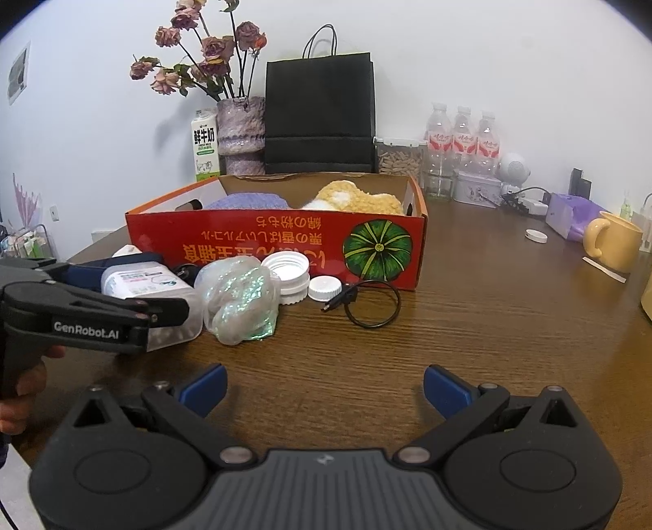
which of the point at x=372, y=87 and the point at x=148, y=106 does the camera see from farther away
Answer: the point at x=148, y=106
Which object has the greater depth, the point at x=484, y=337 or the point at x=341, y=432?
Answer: the point at x=484, y=337
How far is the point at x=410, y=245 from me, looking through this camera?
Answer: 251 millimetres
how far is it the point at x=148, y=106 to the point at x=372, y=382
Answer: 1113 millimetres
